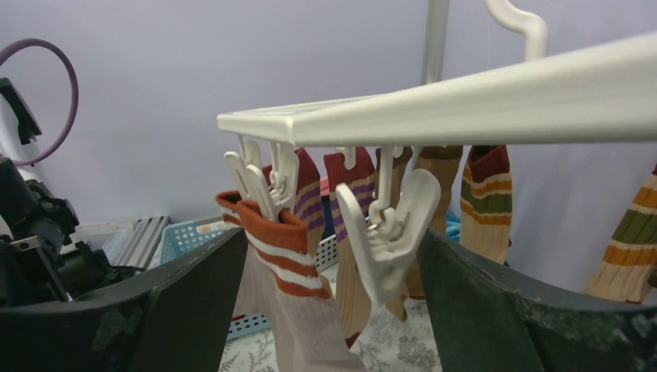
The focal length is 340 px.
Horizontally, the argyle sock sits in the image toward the right.
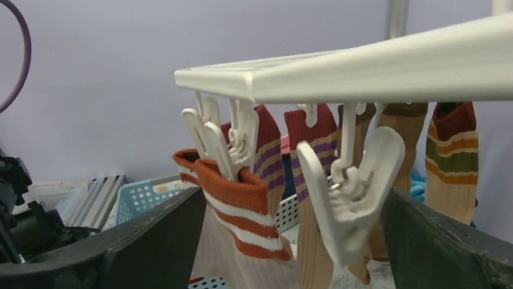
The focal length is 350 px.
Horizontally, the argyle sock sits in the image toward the right.
